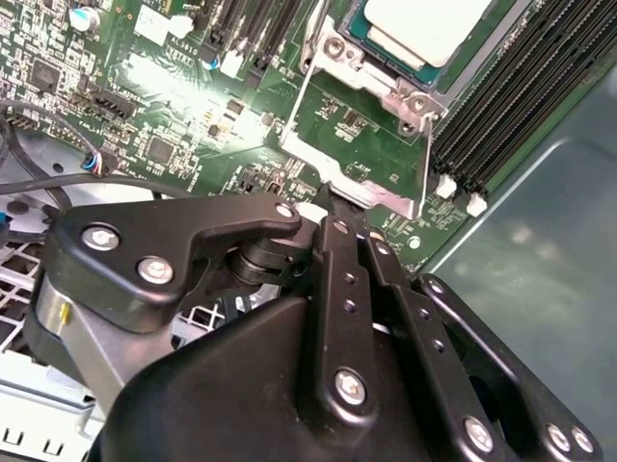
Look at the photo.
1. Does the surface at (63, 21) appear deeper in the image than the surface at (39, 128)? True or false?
false
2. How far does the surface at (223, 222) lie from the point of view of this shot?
9.4 centimetres
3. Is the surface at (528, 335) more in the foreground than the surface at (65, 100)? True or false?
true
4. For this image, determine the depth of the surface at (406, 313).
9.2 centimetres
